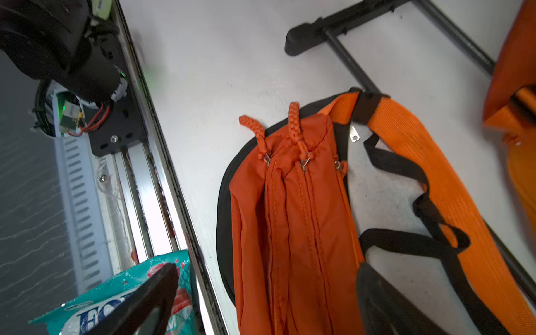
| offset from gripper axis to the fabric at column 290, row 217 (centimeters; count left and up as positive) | [-2.5, -5.4] |
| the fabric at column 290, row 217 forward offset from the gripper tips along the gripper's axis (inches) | 4.0 |
